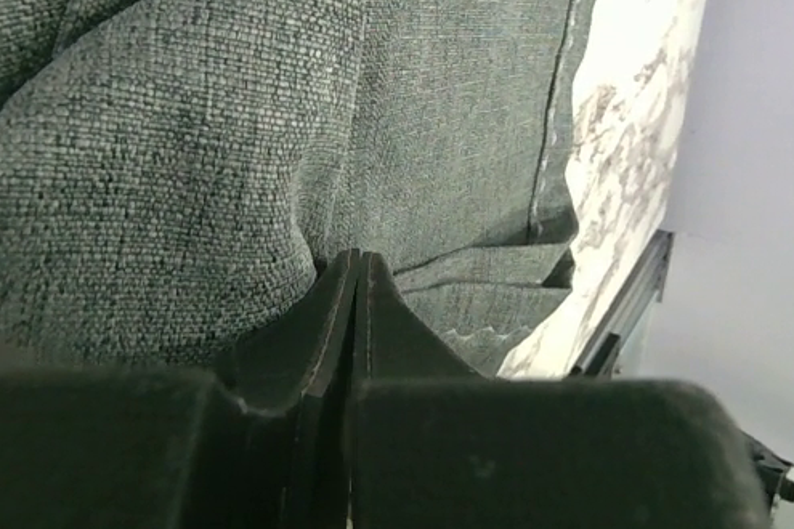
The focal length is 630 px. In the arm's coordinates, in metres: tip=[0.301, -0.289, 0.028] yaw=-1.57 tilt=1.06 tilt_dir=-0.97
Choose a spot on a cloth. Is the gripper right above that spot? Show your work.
Cloth: at (279, 42)
Where the gripper would land: (309, 250)
Offset right in the image: about -0.033 m
Offset up in the image: about 0.057 m
Image right, in the arm's axes = (cos(yaw), sin(yaw)) = (cos(-1.57), sin(-1.57)) = (0.001, -1.000)
Image up, in the arm's axes = (-sin(yaw), cos(yaw)) = (1.000, 0.001)
Move = offset right * image right + offset up * image up = -0.033 * (0.001, -1.000) + 0.057 * (1.000, 0.001) = (0.057, 0.033) m
Goal = tip + move = (0.301, -0.289) + (0.057, 0.033) = (0.358, -0.256) m
Distance to move = sqrt(0.057^2 + 0.033^2) = 0.066 m
Lined up (within 0.02 m)? 0.066 >= 0.02, so no
